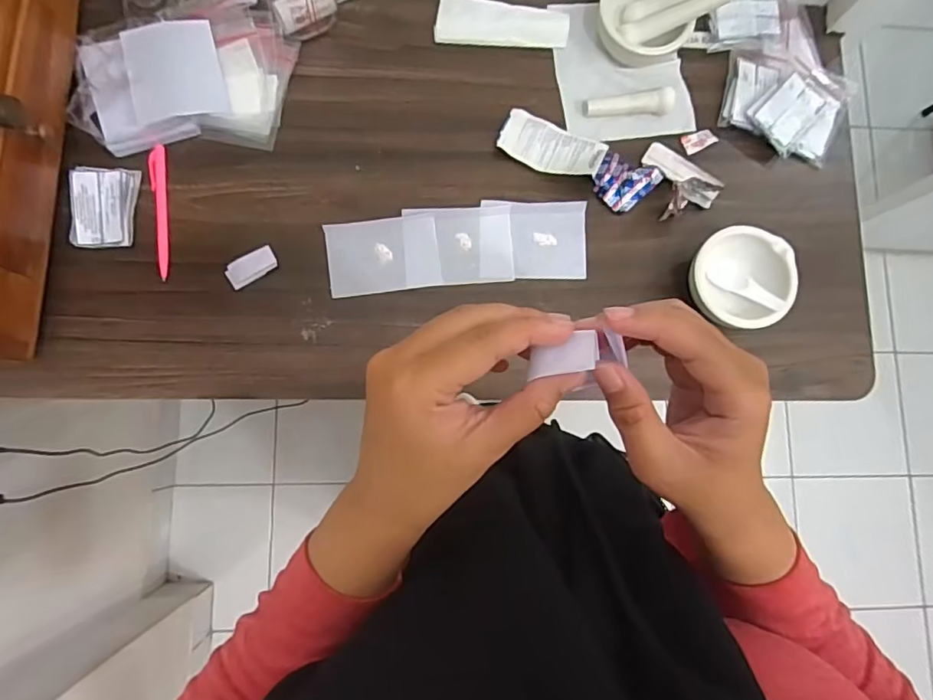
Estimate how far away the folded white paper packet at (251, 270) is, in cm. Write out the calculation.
Edges: (227, 280), (274, 253)
Actual size ≈ 5.2 cm
Apparent size = √((274 − 227)² + (280 − 253)²) = 54 px
Focal length ≈ 540 px
Depth = focal length × actual size ÷ apparent size = 540 × 5.2 ÷ 54 = 52.0 cm
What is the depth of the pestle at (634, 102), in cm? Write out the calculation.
Edges: (583, 114), (675, 99)
Actual size ≈ 9.8 cm
Apparent size = √((675 − 583)² + (114 − 99)²) = 93 px
Depth = focal length × actual size ÷ apparent size = 540 × 9.8 ÷ 93 = 56.9 cm
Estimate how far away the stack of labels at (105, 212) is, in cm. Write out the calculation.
Edges: (104, 168), (104, 248)
Actual size ≈ 7.8 cm
Apparent size = 248 − 168 = 80 px
Depth = focal length × actual size ÷ apparent size = 540 × 7.8 ÷ 80 = 52.6 cm
